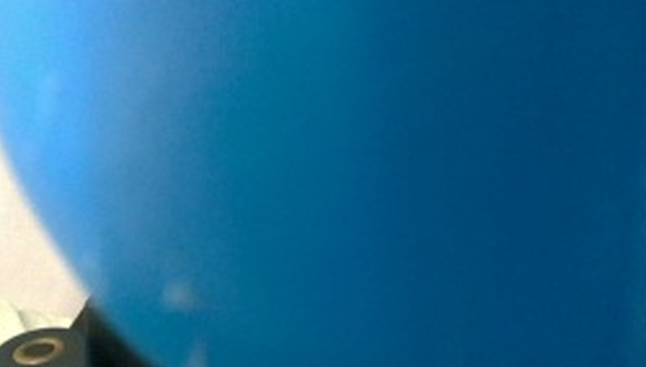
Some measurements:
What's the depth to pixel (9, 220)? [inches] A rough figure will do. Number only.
38

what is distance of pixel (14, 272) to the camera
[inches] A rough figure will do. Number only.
35

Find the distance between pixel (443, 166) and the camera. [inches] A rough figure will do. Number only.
2

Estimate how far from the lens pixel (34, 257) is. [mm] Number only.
916

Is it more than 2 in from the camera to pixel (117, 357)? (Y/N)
Y.

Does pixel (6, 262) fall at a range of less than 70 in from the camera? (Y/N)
Y.

